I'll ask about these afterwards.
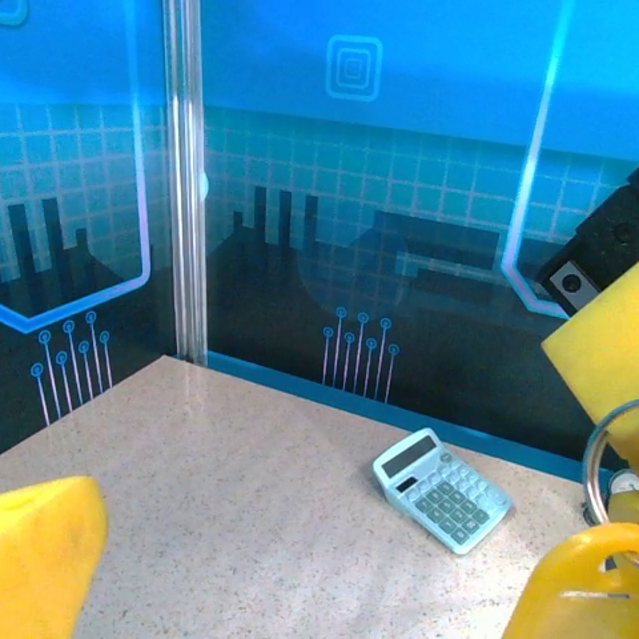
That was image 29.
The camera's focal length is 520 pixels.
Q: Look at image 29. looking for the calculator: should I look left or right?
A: Right.
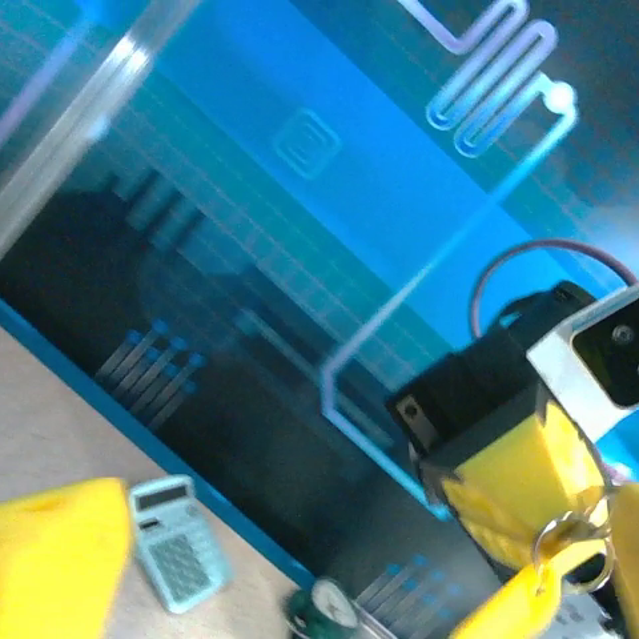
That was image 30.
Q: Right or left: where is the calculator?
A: Left.
